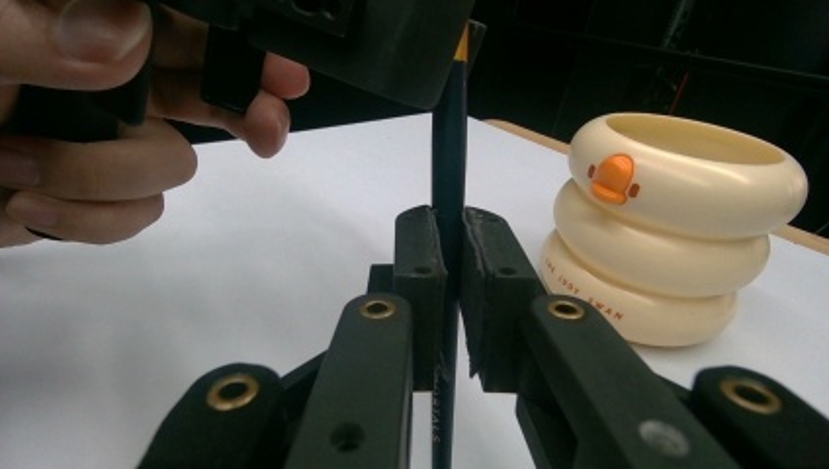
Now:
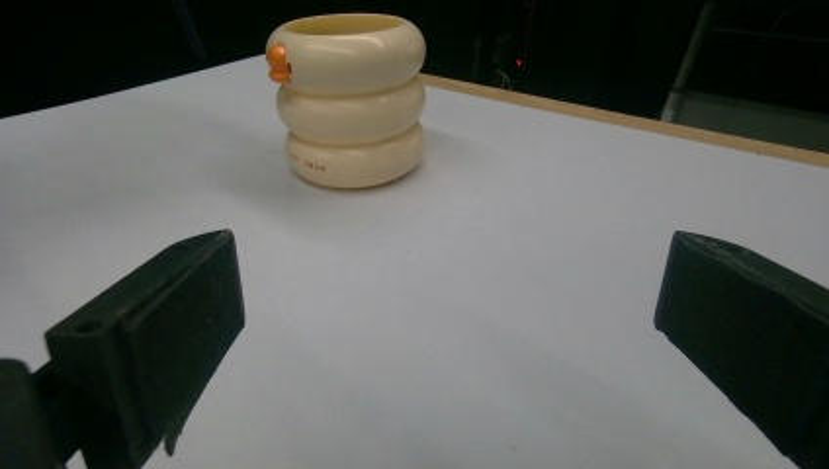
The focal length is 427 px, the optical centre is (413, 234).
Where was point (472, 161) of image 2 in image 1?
[776, 326]
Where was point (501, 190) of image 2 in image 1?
out of view
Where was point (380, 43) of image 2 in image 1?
[771, 182]
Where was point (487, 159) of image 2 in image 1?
[799, 328]
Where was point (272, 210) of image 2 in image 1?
hidden
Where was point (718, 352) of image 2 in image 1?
on the gripper
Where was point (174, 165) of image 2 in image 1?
[392, 244]
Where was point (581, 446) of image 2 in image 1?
out of view
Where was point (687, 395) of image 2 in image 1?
out of view
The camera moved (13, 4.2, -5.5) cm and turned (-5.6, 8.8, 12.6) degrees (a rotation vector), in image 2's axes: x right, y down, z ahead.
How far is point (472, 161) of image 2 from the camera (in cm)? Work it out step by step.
Match in image 1: (776, 326)
Lens distortion: small
Without the rotation = (776, 326) rotated by (5.6, -8.8, -12.6) degrees = (679, 211)
Disparity in x = 679 − 472 = 207 px
Pixels from centre = 679 − 413 = 266 px
Depth = (focal length × move right − pixels from centre × move ahead) / disparity = (427 × 13 − 266 × (-5.5)) / 207 = (5551 − (-1463)) / 207 = 7014 / 207 = 33.9 cm
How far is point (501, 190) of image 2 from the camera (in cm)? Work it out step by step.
Match in image 1: out of view, so can't triangulate
Depth by eye ≈ 29.3 cm
